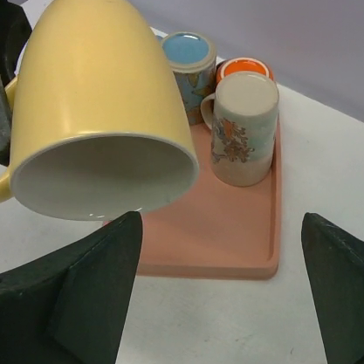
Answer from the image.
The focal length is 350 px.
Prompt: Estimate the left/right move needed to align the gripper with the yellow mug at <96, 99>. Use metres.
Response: Left 0.049 metres.

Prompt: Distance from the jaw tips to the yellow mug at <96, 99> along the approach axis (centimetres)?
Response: Approx. 2.8 centimetres.

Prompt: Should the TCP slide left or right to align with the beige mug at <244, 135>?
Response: Right.

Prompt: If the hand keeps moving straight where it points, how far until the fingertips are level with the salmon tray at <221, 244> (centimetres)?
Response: Approx. 14.0 centimetres.

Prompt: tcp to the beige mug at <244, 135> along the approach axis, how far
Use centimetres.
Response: Approx. 21.2 centimetres.

